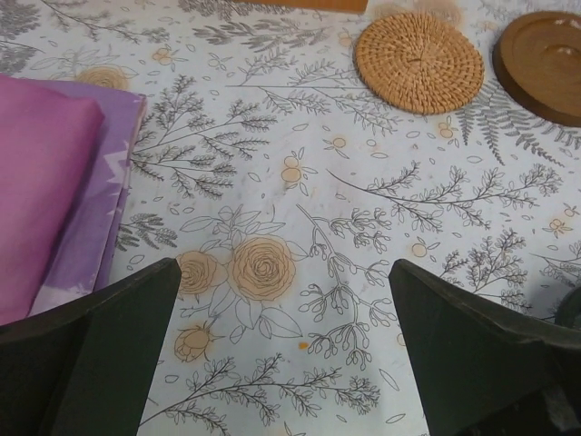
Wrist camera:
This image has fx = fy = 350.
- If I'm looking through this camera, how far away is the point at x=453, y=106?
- ~25.2 cm
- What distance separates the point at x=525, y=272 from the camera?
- ~21.3 cm
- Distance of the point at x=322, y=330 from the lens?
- ~19.6 cm
